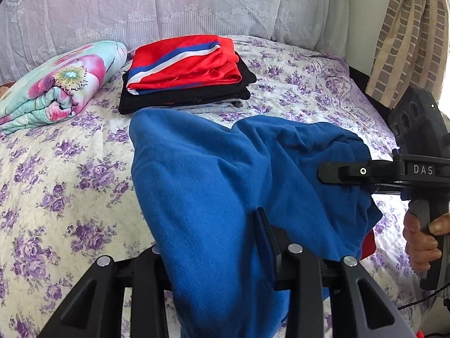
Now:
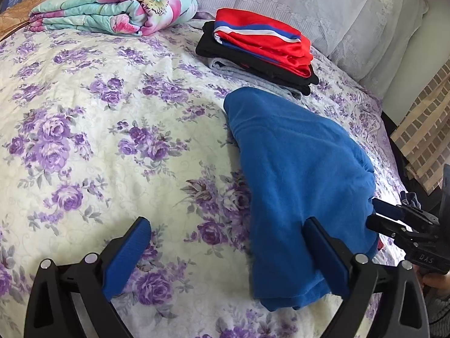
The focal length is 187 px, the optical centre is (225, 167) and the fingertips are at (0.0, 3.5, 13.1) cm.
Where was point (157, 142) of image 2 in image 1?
[95, 234]
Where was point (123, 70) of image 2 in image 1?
[62, 171]
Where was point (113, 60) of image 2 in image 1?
[53, 165]
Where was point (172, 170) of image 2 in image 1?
[108, 254]
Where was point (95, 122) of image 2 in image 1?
[54, 233]
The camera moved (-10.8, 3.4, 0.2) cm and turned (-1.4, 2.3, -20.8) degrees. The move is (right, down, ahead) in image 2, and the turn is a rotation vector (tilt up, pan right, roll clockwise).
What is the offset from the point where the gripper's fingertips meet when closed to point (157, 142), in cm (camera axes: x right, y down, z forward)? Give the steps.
Same point in image 1: (95, 234)
Lens distortion: too large to triangulate
Depth ≈ 15.1 cm
Right of the camera ≈ -5.8 cm
Down from the camera ≈ -2.1 cm
From the fingertips = (right, down, depth) - fingertips = (-5.8, -2.1, 15.1) - (0.0, 3.5, 13.1) = (-5.8, -5.6, 2.0) cm
Between the fingers? no
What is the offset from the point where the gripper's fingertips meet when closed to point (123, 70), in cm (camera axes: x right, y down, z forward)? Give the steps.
Same point in image 1: (62, 171)
Lens distortion: too large to triangulate
Depth ≈ 18.4 cm
Right of the camera ≈ -12.7 cm
Down from the camera ≈ -12.1 cm
From the fingertips = (right, down, depth) - fingertips = (-12.7, -12.1, 18.4) - (0.0, 3.5, 13.1) = (-12.7, -15.6, 5.3) cm
Between the fingers? no
